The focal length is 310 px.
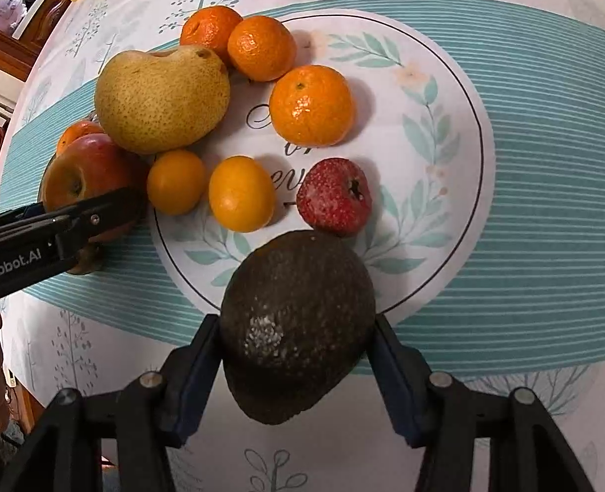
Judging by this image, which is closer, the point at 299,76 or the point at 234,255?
the point at 299,76

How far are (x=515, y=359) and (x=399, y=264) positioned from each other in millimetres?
75

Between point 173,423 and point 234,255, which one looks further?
point 234,255

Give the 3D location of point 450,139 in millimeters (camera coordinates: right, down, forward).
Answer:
(73, -51, 129)

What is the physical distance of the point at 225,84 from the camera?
0.13 m

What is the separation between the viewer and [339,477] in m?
0.12

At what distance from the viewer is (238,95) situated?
6.50 inches

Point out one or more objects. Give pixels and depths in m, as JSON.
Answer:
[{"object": "dark avocado", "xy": [296, 325], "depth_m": 0.087}, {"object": "red fruit", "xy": [334, 196], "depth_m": 0.114}, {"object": "white plate", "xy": [442, 137], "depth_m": 0.130}]

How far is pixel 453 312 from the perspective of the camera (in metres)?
0.12

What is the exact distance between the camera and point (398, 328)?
12.8cm

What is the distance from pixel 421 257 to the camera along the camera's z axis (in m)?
0.13

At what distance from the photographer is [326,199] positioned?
0.373 feet

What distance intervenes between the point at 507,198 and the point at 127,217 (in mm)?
192

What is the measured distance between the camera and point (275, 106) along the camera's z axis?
125mm

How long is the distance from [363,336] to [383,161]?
0.08 metres

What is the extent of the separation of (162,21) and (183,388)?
11.82 inches

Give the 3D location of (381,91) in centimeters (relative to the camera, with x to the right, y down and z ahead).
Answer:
(4.2, -8.1, 14.1)

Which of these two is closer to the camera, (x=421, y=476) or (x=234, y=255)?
(x=421, y=476)
